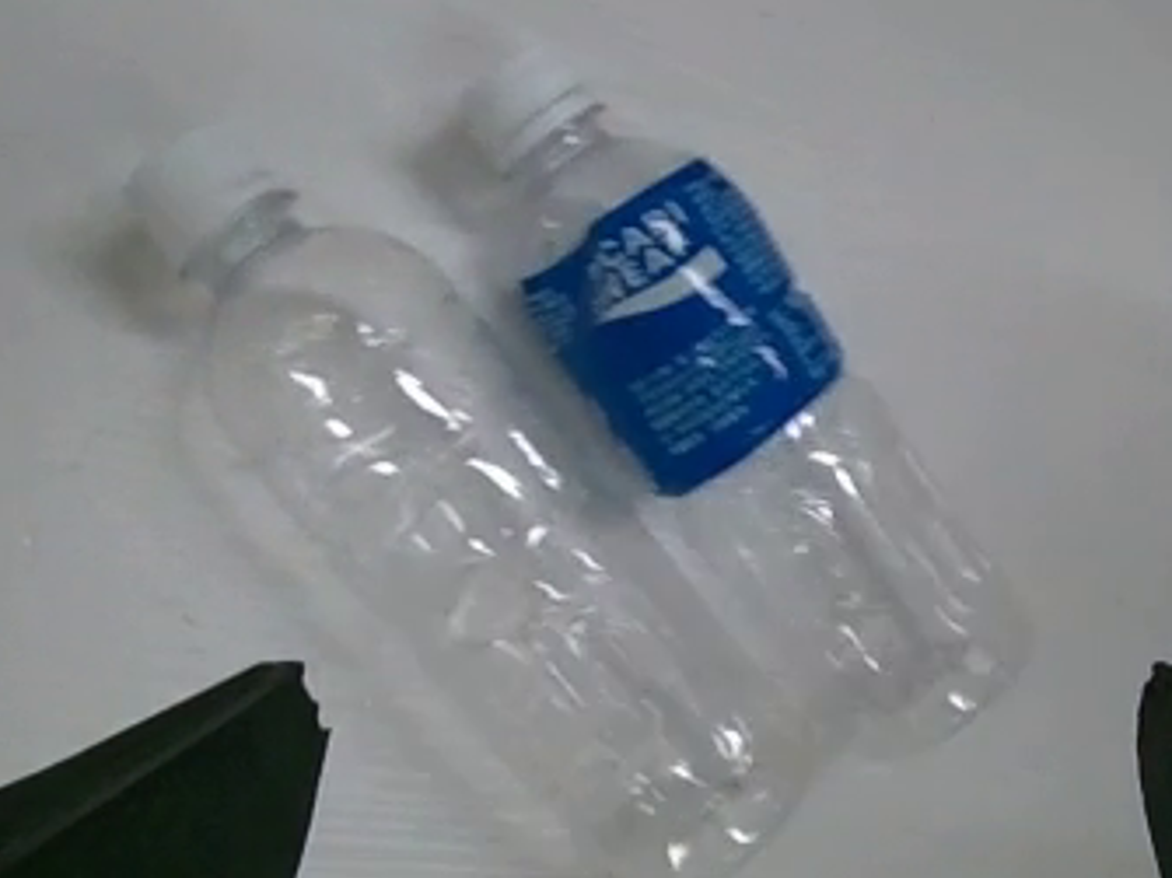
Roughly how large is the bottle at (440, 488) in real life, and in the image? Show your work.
True span ≈ 23.3 cm
Edge pixels: (171, 148), (737, 864)
Span in pixels = √((737 - 171)² + (864 - 148)²) = 913 px
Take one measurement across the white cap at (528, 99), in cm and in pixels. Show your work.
True span ≈ 3.0 cm
Edge pixels: (474, 139), (571, 70)
Span in pixels = √((571 - 474)² + (139 - 70)²) = 119 px
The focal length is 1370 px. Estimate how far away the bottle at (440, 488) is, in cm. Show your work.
Depth = focal length · true span / span in pixels = 1370 · 23.3 / 913 = 35.0 cm
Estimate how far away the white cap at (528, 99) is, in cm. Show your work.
Depth = focal length · true span / span in pixels = 1370 · 3.0 / 119 = 34.5 cm
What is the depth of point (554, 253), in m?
0.351
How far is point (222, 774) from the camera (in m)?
0.125
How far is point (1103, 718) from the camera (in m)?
0.457
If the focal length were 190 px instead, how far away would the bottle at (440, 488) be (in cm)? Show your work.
Depth = focal length · true span / span in pixels = 190 · 23.3 / 913 = 4.8 cm
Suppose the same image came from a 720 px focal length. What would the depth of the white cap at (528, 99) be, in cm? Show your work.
Depth = focal length · true span / span in pixels = 720 · 3.0 / 119 = 18.2 cm
